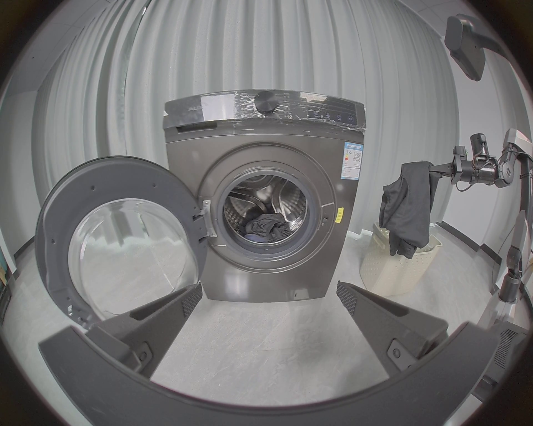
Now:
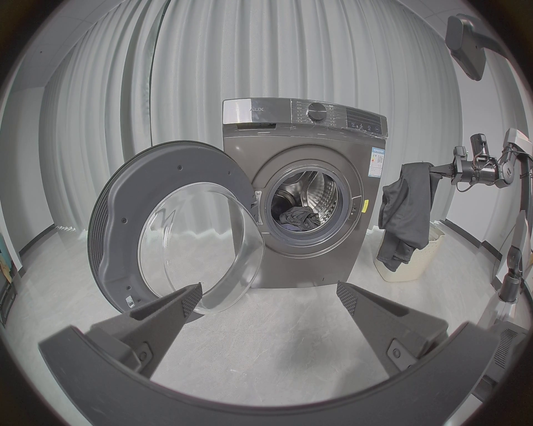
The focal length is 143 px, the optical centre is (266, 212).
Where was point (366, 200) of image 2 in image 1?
[341, 208]
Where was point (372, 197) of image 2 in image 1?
[348, 204]
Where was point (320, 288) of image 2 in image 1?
[293, 304]
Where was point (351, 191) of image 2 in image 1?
[319, 197]
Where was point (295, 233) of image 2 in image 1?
[259, 245]
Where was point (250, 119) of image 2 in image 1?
[189, 120]
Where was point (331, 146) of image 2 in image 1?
[288, 144]
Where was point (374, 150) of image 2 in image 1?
[347, 145]
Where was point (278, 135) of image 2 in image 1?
[223, 134]
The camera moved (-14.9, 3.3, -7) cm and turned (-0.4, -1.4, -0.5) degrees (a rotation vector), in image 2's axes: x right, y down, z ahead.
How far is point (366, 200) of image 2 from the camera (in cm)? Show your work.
Match in image 1: (341, 208)
Lens distortion: too large to triangulate
Depth by eye ≈ 51.5 cm
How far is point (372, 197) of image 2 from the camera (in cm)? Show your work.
Match in image 1: (348, 204)
Lens distortion: too large to triangulate
Depth by eye ≈ 51.1 cm
